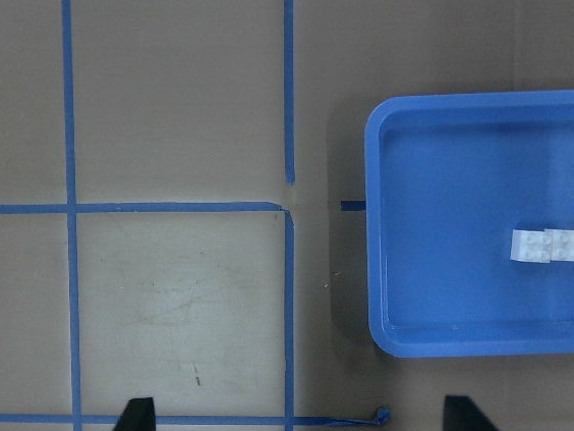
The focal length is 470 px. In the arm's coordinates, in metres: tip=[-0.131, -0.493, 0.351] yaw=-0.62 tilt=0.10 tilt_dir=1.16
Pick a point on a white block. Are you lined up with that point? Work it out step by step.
White block: at (530, 246)
Spot straight below the gripper: (286, 279)
Error right in the image ≈ 0.253 m
Error up in the image ≈ 0.033 m
Image right, in the arm's axes = (cos(yaw), sin(yaw)) = (cos(-0.62), sin(-0.62)) = (0.814, -0.581)
Image up, in the arm's axes = (-sin(yaw), cos(yaw)) = (0.581, 0.814)
Move = error right * image right + error up * image up = 0.253 * (0.814, -0.581) + 0.033 * (0.581, 0.814) = (0.225, -0.120) m
Target = tip + move = (-0.131, -0.493) + (0.225, -0.120) = (0.094, -0.613) m
Distance to move = sqrt(0.225^2 + (-0.120)^2) = 0.255 m
Lined up (within 0.02 m)? 0.255 >= 0.02, so no
